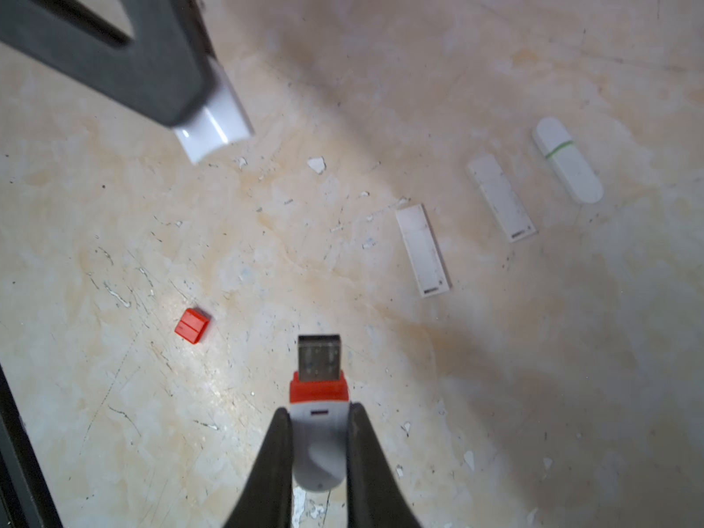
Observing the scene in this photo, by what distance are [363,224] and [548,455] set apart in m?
0.169

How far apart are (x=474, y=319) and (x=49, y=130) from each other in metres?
0.345

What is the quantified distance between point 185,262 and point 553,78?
0.949 ft

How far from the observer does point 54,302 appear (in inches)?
7.38

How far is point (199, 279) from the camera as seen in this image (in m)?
0.195

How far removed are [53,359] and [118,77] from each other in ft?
0.743

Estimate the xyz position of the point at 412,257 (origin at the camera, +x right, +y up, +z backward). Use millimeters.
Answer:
(39, 5, -202)

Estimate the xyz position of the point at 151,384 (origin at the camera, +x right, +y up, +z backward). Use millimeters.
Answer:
(-135, -75, -185)

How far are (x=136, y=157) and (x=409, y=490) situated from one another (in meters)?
0.283

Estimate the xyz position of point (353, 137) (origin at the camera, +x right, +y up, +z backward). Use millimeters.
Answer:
(0, 86, -215)

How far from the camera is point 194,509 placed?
0.176m

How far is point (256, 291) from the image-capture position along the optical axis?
0.196 metres

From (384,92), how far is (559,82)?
12.3cm

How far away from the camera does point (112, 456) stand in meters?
0.177

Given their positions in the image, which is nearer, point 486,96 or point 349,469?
point 349,469

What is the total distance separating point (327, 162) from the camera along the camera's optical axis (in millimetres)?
211

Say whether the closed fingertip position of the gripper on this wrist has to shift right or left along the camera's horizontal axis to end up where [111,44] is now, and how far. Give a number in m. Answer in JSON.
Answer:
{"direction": "left", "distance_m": 0.036}

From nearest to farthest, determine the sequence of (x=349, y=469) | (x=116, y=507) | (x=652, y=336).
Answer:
(x=349, y=469)
(x=116, y=507)
(x=652, y=336)

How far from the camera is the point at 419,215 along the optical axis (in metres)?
0.202

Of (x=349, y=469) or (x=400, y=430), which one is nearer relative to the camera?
(x=349, y=469)

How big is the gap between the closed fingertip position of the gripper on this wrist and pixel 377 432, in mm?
109

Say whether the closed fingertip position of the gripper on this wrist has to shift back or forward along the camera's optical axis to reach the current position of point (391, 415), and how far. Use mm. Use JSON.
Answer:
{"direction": "forward", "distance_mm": 95}

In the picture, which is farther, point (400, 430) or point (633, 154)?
point (633, 154)

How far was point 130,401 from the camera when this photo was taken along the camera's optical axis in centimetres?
18.2

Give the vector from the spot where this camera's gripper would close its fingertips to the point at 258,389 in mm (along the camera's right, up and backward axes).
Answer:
(-50, -28, -92)

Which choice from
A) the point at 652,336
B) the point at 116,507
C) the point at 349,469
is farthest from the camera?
the point at 652,336

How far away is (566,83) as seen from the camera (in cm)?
22.7
